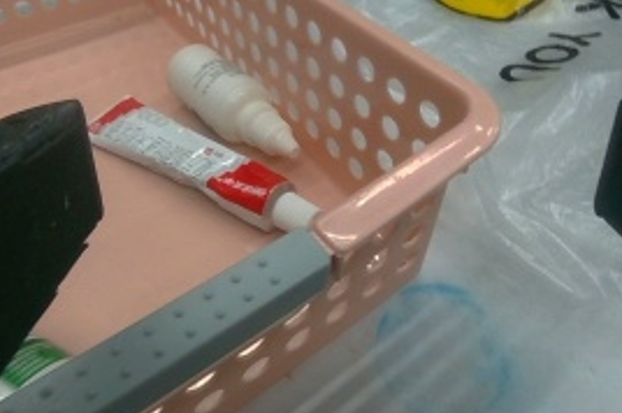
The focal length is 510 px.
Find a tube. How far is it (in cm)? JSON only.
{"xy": [133, 131], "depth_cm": 23.4}
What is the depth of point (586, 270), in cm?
19.2
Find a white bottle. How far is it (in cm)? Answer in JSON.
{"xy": [212, 84], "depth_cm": 23.0}
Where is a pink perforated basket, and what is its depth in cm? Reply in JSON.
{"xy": [61, 24], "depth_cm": 31.2}
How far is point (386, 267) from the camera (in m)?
0.161
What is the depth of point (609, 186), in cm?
8.3
